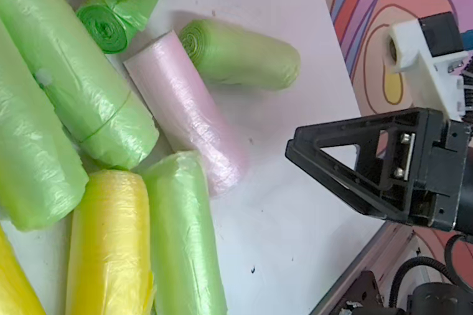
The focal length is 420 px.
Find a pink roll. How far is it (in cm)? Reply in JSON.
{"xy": [163, 71], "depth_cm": 32.3}
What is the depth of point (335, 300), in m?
0.482
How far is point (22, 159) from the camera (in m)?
0.222
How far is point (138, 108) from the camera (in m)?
0.281
